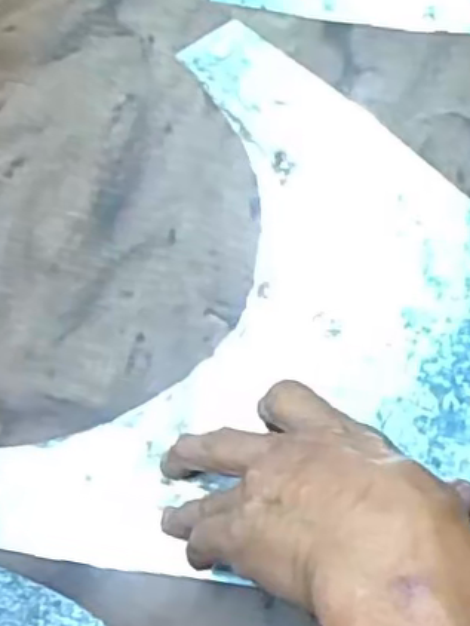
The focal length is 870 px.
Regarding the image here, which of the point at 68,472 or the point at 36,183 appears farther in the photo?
the point at 36,183

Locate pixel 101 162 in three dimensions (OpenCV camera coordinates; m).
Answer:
(-0.071, -0.080, 0.481)

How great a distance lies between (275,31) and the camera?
49.6cm

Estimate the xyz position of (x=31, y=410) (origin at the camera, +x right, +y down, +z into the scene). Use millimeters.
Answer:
(-99, 48, 431)

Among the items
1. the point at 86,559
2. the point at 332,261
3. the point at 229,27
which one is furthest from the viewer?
the point at 229,27

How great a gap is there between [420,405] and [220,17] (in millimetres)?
249

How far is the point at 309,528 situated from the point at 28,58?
338mm

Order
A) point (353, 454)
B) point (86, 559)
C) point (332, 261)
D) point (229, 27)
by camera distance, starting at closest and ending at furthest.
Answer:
point (353, 454) < point (86, 559) < point (332, 261) < point (229, 27)

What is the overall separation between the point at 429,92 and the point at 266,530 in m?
0.271

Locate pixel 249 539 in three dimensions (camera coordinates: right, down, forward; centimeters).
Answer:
(0.5, 8.1, 30.6)

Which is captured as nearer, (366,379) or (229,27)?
(366,379)

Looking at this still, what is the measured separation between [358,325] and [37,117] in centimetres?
21.1

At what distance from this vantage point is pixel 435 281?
0.426 metres

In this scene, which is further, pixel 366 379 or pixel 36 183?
pixel 36 183

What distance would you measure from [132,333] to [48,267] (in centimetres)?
5.8

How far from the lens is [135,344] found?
17.19 inches

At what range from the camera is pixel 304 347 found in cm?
42.4

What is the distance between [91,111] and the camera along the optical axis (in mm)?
491

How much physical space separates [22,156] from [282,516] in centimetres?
27.5

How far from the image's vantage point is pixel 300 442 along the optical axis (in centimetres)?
33.2

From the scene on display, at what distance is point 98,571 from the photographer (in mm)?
397

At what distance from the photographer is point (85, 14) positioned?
0.514 metres

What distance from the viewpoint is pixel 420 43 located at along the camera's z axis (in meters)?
0.480
